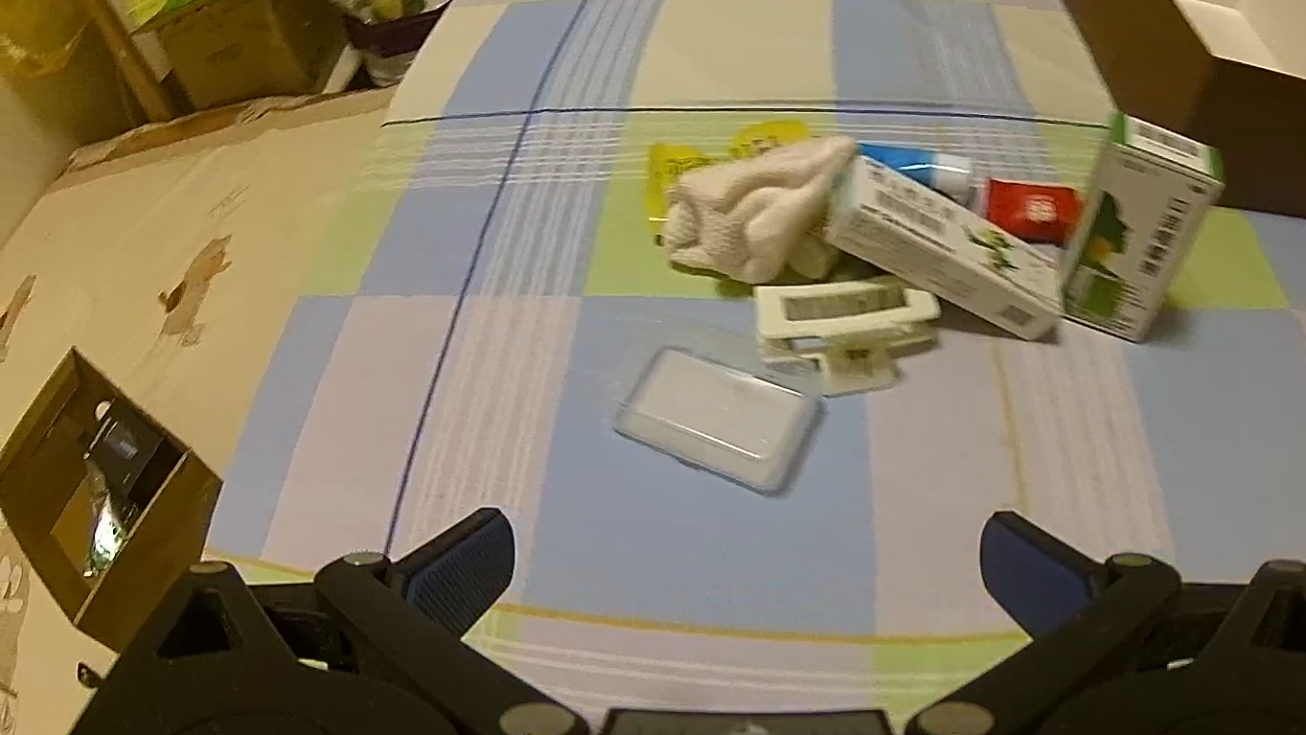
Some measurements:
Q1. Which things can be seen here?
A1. There are two printed cartons, a crumpled pale cloth, a clear plastic case, a white plastic item, a blue-and-white tube, a red packet, yellow packaging, cardboard boxes and a checked tablecloth.

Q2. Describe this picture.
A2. A two-jawed gripper is held open above a checked tablecloth with a clear plastic case, a crumpled cloth, cartons and other small items on it.

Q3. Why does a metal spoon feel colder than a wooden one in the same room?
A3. Metal conducts heat away from your hand faster than wood does.

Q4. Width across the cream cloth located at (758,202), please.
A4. 6 cm

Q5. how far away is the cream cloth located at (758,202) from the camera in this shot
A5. 34 cm

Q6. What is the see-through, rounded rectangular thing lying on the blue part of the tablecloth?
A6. It is a clear plastic case.

